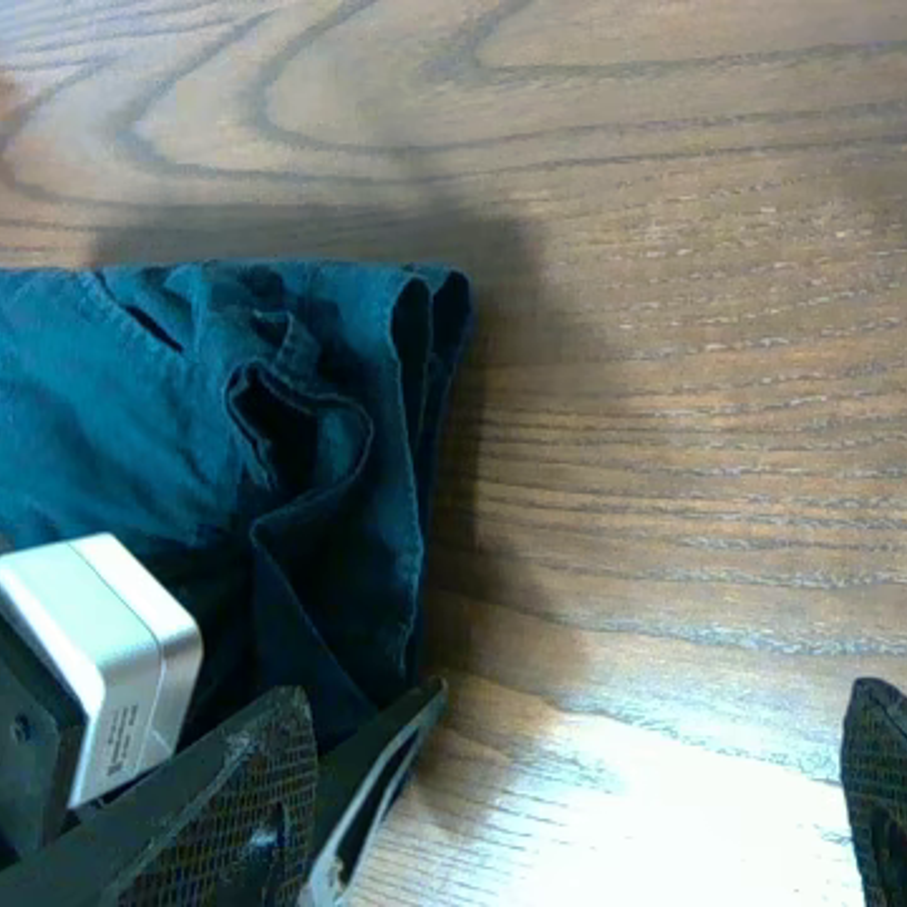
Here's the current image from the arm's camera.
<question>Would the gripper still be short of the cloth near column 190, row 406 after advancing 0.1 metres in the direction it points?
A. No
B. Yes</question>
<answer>B</answer>
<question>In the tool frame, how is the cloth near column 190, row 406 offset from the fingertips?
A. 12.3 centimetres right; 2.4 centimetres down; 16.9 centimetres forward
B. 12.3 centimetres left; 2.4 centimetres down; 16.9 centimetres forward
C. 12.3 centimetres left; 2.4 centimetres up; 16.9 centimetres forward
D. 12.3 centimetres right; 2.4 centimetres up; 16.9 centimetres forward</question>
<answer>B</answer>
